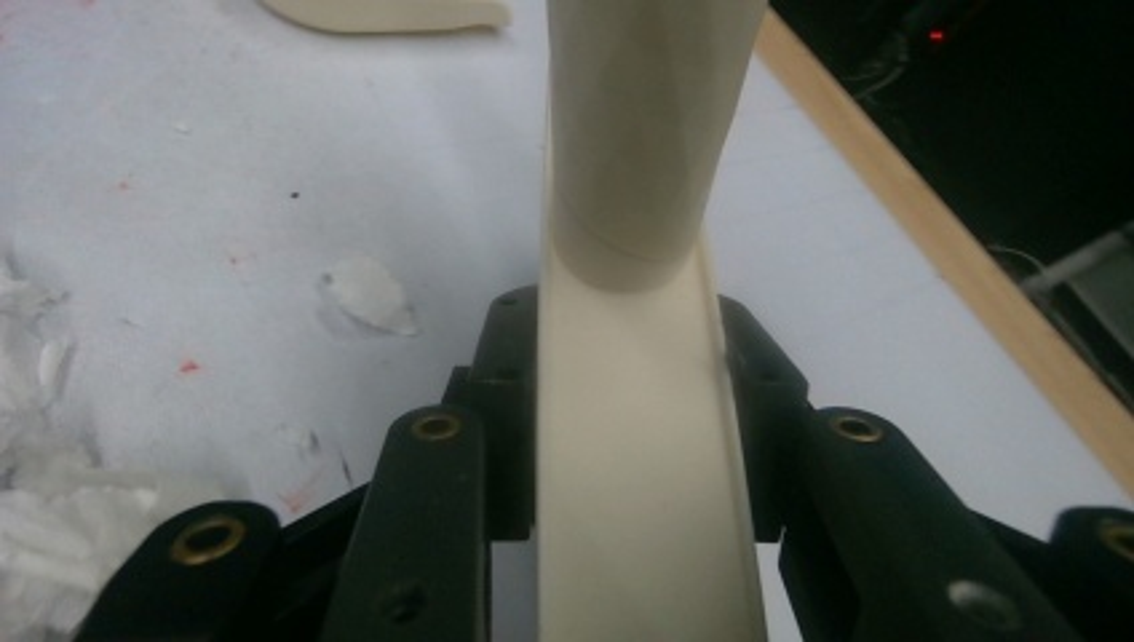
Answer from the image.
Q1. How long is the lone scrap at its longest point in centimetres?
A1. Estimated 2.9 cm.

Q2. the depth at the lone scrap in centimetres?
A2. It's roughly 17.2 cm from the lens.

